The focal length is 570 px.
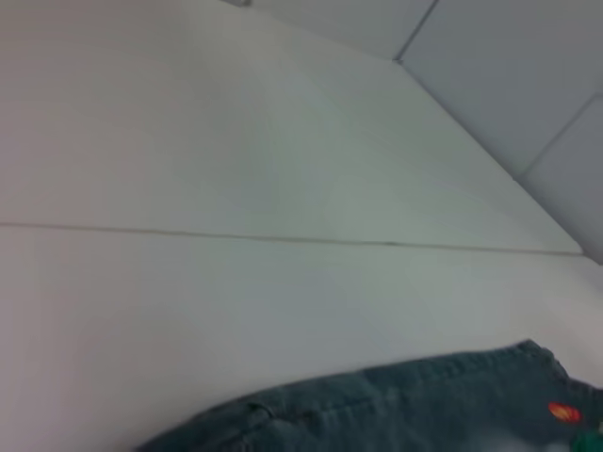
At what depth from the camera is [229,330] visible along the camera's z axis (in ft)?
1.202

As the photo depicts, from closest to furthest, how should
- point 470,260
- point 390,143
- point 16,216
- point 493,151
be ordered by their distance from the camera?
1. point 16,216
2. point 470,260
3. point 390,143
4. point 493,151

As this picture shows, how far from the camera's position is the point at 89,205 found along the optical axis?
1.285ft

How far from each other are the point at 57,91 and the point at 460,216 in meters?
0.466

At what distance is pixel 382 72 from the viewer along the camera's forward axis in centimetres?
103.6

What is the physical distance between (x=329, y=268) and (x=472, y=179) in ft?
1.432

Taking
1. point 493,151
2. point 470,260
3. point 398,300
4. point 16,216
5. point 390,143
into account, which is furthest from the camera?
point 493,151

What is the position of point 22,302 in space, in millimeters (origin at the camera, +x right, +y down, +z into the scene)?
(-146, 40, 311)

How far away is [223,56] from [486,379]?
0.486 meters

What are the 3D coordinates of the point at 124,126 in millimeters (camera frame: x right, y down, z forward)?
(-144, -86, 487)

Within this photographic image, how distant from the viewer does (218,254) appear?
16.44 inches

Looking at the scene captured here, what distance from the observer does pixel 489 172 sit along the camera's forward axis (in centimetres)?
89.4

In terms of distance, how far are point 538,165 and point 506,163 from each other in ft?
0.179

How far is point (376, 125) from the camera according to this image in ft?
2.634

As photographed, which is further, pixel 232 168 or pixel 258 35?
pixel 258 35

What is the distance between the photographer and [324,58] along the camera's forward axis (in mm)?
931

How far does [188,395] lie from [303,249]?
190 mm

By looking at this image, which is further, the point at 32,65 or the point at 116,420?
the point at 32,65

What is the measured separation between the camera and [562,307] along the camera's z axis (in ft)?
2.106

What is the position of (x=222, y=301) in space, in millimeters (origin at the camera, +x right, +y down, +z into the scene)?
(-48, 49, 383)

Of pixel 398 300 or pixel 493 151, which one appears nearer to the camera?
pixel 398 300

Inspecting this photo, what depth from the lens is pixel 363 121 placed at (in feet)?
2.593

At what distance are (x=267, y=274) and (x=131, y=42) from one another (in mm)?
340
